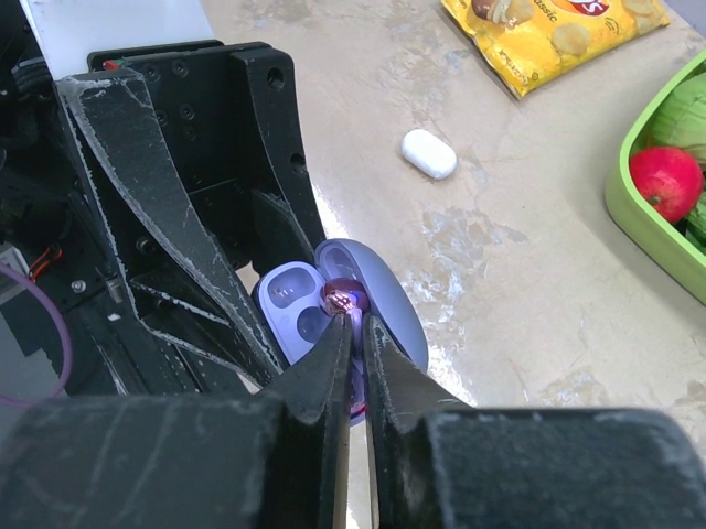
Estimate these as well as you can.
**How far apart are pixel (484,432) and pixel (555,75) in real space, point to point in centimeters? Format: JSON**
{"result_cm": 58.5}

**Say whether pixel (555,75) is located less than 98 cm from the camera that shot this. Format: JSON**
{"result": true}

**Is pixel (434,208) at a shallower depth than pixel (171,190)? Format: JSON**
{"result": false}

